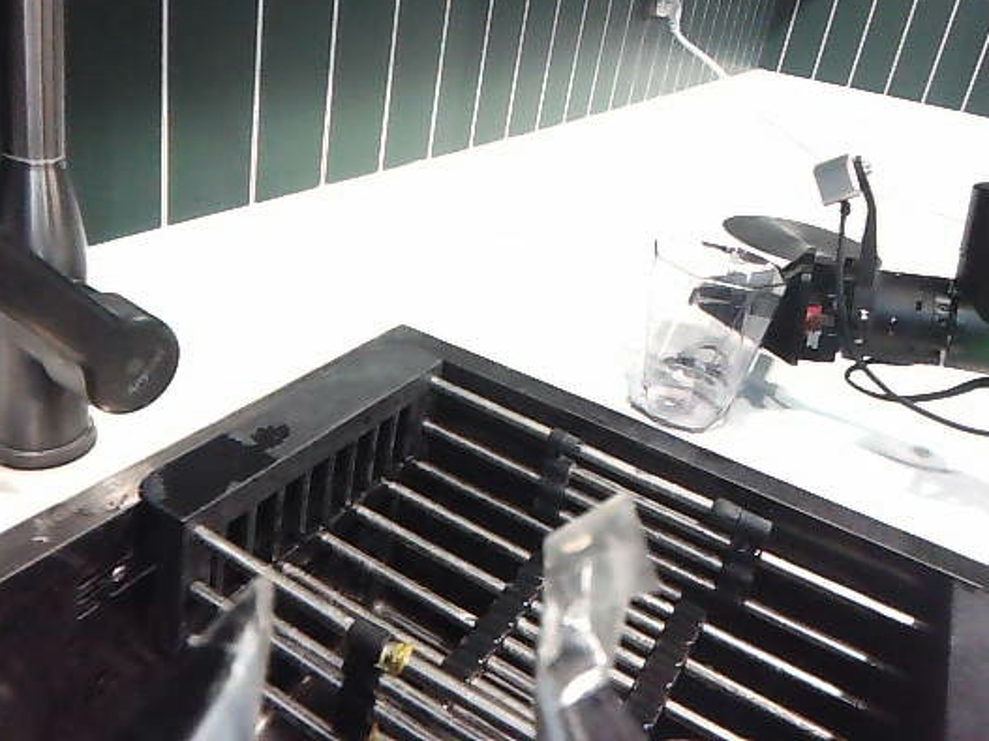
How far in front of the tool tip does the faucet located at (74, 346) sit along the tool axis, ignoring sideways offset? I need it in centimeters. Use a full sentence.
Along the tool axis, the faucet located at (74, 346) sits beyond the tool tip by 20.3 cm.
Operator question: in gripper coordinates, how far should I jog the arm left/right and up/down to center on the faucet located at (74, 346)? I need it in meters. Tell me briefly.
Shift 0.144 m left and 0.093 m down.
